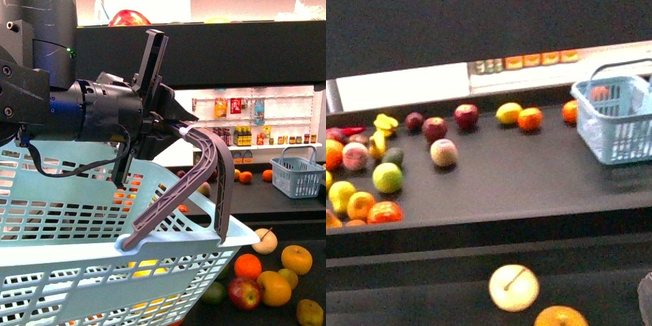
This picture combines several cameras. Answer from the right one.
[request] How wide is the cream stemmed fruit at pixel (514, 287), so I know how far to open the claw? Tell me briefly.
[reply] I'd put it at 96 mm.
